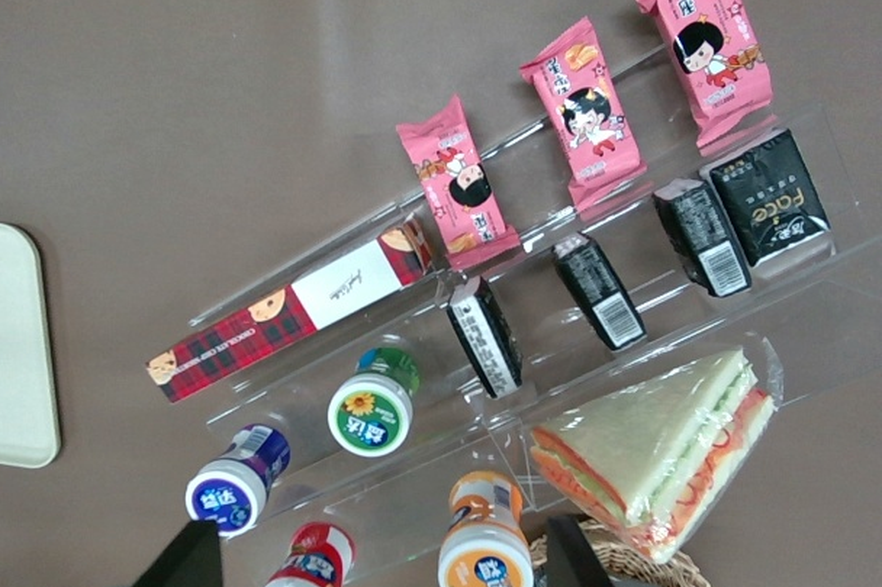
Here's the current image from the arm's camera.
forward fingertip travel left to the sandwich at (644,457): 5.2 inches
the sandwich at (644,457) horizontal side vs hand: right
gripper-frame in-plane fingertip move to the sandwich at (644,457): right by 4.9 inches, down by 1.2 inches
